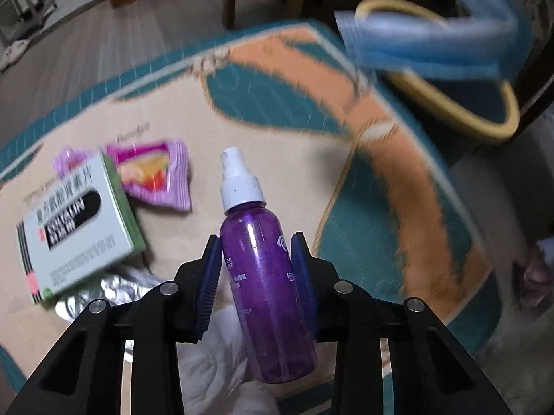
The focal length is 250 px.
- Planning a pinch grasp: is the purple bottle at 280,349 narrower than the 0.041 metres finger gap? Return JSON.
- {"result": true}
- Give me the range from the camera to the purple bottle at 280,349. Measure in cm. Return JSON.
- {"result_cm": 8.9}
